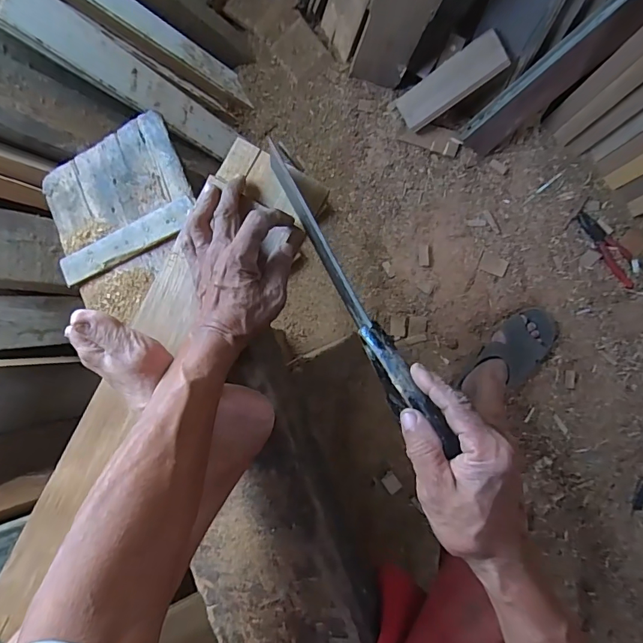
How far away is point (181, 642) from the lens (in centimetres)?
74.4

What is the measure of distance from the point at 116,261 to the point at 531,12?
2.823 ft

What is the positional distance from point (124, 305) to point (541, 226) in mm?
892

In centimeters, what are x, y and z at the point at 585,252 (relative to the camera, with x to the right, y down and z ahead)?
(59.2, -15.4, 96.0)

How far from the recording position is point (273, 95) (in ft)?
3.329

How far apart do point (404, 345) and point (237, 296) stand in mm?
734

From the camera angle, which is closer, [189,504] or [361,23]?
[189,504]

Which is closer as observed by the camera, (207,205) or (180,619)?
(207,205)

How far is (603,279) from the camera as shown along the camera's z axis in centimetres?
95.2

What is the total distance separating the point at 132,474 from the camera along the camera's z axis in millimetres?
308

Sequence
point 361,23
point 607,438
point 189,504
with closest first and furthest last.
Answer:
point 189,504
point 361,23
point 607,438

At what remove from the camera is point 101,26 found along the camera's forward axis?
30.83 inches

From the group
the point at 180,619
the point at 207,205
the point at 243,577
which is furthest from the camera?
the point at 180,619

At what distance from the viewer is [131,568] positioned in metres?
0.279

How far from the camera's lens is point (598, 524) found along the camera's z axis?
3.284 feet

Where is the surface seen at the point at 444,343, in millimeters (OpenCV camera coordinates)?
(301, 55, 1049)

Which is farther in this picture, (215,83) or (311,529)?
(215,83)

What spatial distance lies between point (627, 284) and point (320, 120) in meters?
0.784

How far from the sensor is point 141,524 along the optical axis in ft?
0.965

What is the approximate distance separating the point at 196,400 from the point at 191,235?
17.2 cm

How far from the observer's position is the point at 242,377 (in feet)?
1.605

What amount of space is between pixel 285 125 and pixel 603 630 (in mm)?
1401

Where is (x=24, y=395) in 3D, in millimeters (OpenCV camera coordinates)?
(-501, 125, 724)
